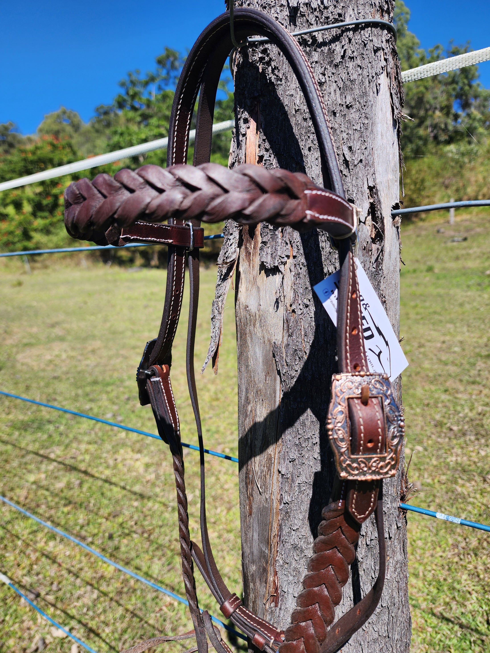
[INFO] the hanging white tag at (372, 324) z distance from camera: 0.367 metres
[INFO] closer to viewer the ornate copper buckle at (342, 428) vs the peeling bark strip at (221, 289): The ornate copper buckle
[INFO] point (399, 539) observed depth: 0.434 metres
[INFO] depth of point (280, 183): 0.267 metres
